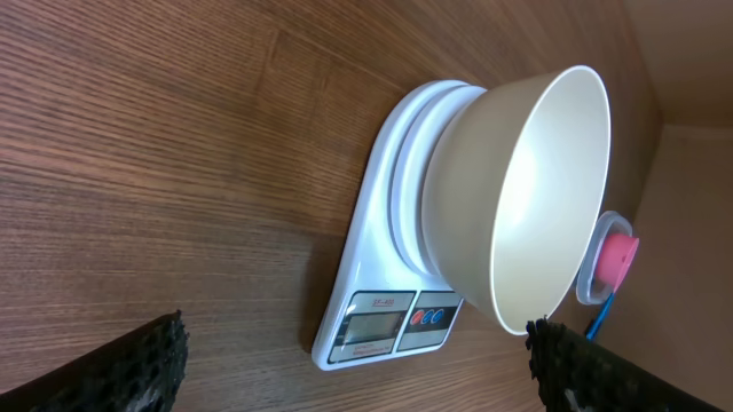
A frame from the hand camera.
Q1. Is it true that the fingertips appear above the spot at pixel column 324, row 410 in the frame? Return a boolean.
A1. True.

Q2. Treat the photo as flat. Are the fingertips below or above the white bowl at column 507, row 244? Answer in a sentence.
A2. In the photo, the fingertips are below the white bowl at column 507, row 244.

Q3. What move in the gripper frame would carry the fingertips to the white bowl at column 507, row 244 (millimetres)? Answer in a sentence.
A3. Move 116 mm right, 89 mm down and 189 mm forward.

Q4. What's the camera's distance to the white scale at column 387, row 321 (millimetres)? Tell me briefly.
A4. About 274 mm from the camera.

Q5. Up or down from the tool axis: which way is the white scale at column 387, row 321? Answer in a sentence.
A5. The gripper should go down.

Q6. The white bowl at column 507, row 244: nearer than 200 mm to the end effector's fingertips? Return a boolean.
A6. false

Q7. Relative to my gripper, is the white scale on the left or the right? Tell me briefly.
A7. The white scale? right.

